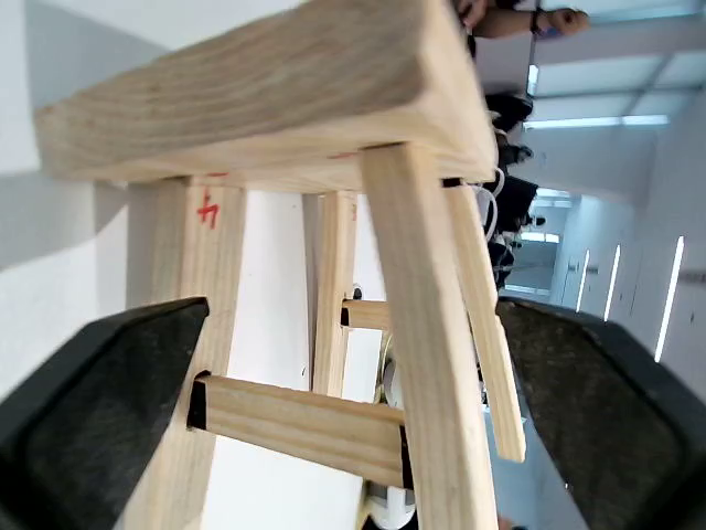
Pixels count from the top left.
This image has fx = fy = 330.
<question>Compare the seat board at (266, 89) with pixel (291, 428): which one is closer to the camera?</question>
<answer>The seat board at (266, 89)</answer>
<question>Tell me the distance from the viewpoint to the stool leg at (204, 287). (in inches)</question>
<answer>5.2 in</answer>
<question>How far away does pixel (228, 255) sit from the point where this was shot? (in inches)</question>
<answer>5.5 in</answer>
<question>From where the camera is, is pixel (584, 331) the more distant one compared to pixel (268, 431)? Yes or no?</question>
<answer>No</answer>
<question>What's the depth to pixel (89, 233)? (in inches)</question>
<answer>5.3 in</answer>
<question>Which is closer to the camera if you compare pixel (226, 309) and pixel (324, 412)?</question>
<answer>Pixel (324, 412)</answer>
